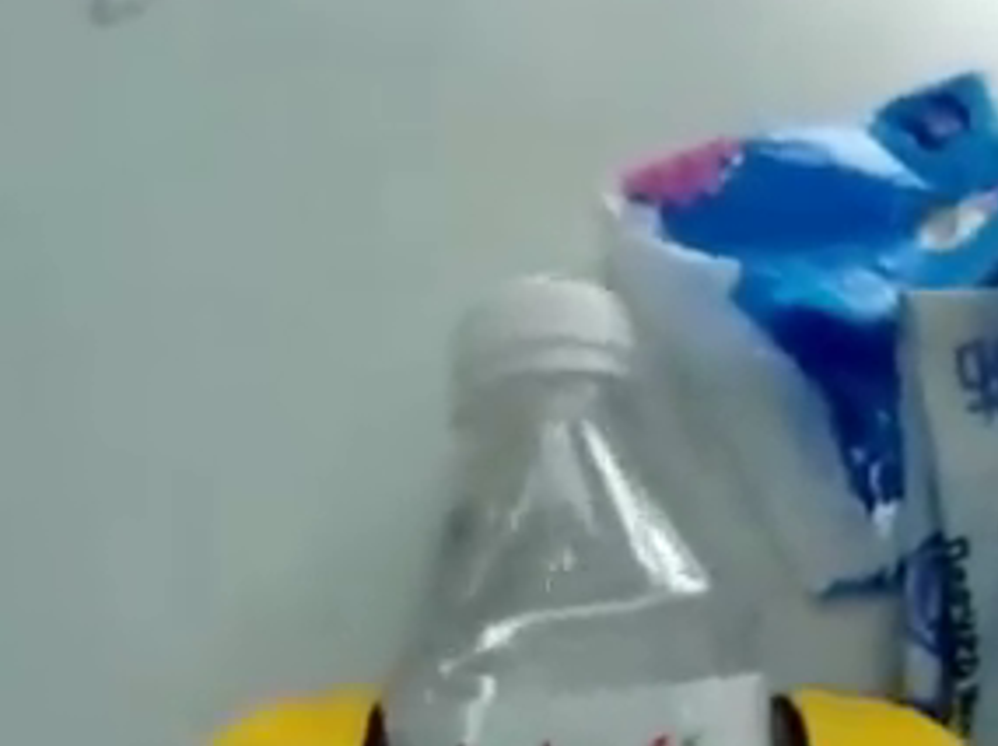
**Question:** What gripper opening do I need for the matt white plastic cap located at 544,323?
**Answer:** 1.6 cm

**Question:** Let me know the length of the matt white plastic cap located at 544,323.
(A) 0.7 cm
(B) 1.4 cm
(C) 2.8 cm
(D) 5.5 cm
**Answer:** C

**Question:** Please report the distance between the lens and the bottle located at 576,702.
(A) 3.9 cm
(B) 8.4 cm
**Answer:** B

